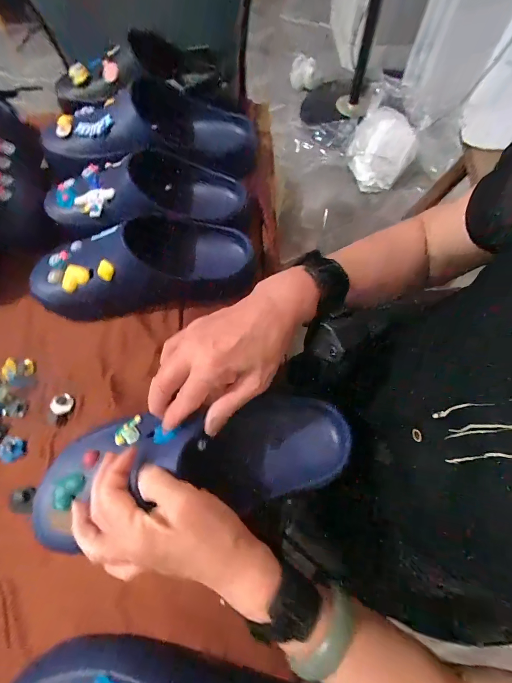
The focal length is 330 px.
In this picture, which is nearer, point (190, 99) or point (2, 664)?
point (2, 664)

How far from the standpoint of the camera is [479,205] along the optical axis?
0.930 ft

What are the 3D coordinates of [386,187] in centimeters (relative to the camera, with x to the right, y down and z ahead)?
(46.3, -54.1, 121.6)

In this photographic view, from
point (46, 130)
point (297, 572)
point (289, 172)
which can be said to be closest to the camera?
point (297, 572)

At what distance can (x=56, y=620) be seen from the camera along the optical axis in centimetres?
30.2

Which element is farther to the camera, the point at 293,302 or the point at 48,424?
the point at 48,424

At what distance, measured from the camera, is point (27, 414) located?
1.202 ft

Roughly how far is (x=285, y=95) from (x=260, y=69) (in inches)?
7.44

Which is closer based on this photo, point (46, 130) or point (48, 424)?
point (48, 424)

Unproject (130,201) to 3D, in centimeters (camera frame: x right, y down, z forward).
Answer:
(-15.0, -16.5, 40.7)

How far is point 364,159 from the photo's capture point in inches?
45.28

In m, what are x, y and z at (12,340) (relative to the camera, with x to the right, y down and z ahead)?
(-0.297, 0.000, 0.403)

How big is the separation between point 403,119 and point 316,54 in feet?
1.690

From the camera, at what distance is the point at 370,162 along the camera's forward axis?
1148 mm

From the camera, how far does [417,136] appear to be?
1123 mm

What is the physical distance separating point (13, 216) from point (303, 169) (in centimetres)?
100.1

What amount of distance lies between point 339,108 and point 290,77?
243 millimetres

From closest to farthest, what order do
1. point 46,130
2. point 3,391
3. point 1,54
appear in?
point 3,391, point 46,130, point 1,54

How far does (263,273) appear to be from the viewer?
1.439 feet

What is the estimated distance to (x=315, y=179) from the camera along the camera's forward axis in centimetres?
118.6

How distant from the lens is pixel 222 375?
9.82 inches

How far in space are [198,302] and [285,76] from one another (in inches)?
54.57

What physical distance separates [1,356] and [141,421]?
217 mm
